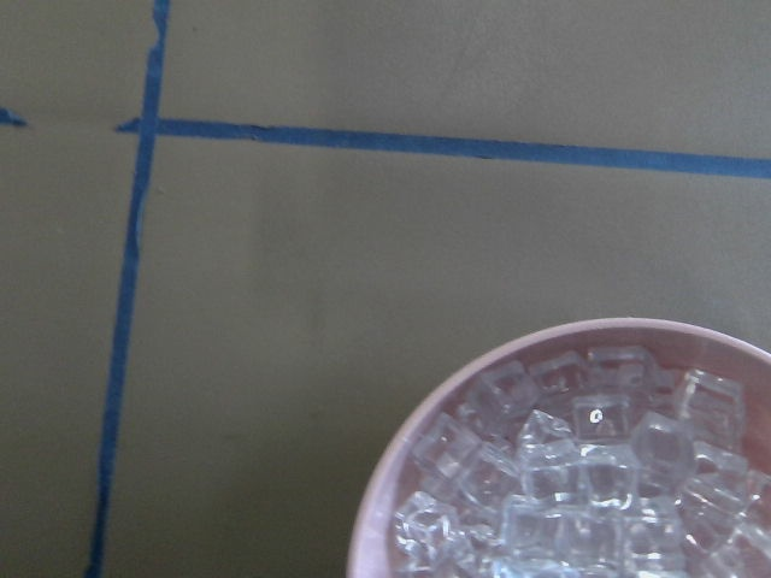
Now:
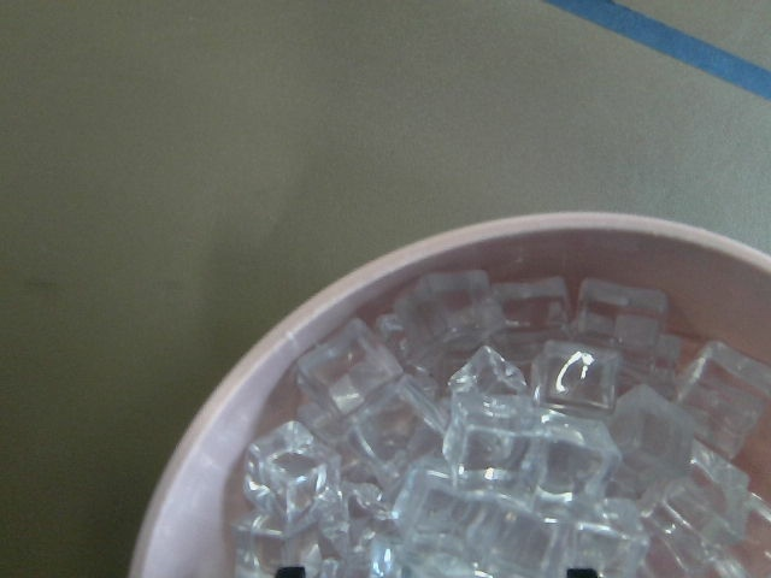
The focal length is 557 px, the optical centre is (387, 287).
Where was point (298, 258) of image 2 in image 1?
[394, 377]
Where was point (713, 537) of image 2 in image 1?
[735, 510]
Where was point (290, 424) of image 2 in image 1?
[417, 493]
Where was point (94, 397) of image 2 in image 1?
[281, 508]
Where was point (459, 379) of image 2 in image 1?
[524, 437]
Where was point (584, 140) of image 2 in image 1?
[572, 242]
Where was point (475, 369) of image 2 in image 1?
[531, 427]
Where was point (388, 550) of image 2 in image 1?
[503, 566]
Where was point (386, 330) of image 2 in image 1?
[464, 415]
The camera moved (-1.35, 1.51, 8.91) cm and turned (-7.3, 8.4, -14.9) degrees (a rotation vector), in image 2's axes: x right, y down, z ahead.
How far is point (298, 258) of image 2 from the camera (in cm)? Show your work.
Same point in image 1: (394, 377)
Lens distortion: small
Without the rotation = (394, 377) rotated by (7.3, -8.4, 14.9) degrees = (299, 295)
Parallax in y = 295 − 258 = 37 px
Pixels from centre = 295 − 287 = 8 px
Depth = (focal length × move down − pixels from centre × move ahead) ÷ parallax = (557 × 1.51 − 8 × 8.91) ÷ 37 = (841.07 − 71.28) ÷ 37 = 769.79 ÷ 37 = 20.8 cm
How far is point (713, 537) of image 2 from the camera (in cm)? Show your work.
Same point in image 1: (735, 510)
Lens distortion: small
Without the rotation = (735, 510) rotated by (7.3, -8.4, 14.9) degrees = (567, 482)
Parallax in x = 567 − 713 = -146 px
Pixels from centre = 567 − 387 = 180 px
Depth = (focal length × move right − pixels from centre × move ahead) ÷ parallax = (557 × (-1.35) − 180 × 8.91) ÷ (-146) = (-751.95 − 1603.8) ÷ (-146) = -2355.75 ÷ (-146) = 16.1 cm
